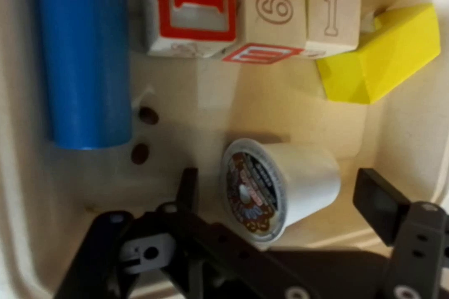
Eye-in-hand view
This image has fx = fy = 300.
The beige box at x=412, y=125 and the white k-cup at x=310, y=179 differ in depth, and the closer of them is the white k-cup.
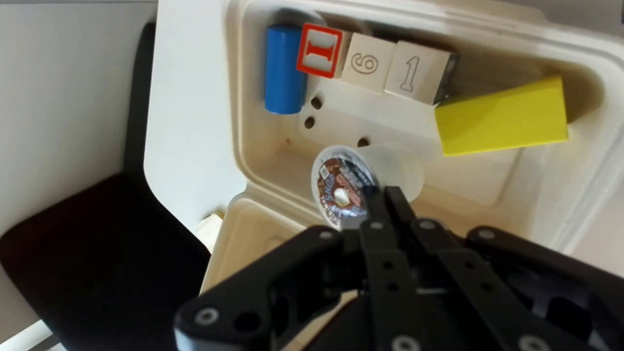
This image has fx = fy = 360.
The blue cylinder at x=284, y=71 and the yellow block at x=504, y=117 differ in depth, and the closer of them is the yellow block.
